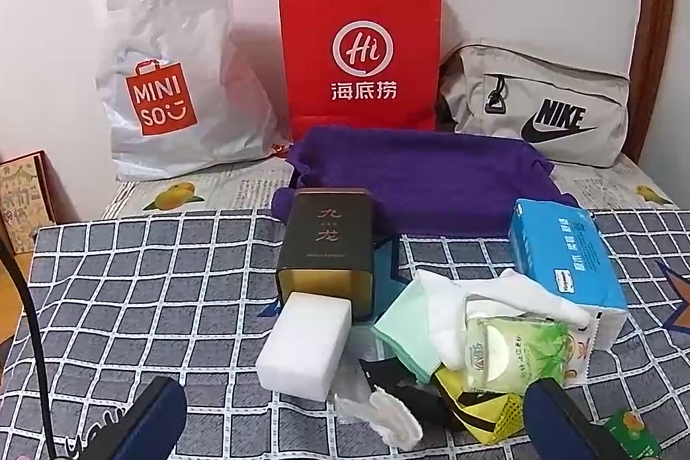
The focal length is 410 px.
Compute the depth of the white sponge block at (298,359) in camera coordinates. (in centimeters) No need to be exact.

27

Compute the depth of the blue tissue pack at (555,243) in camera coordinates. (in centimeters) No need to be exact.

35

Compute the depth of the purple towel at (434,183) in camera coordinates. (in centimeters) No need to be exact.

52

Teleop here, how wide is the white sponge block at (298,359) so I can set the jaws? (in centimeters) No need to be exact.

5

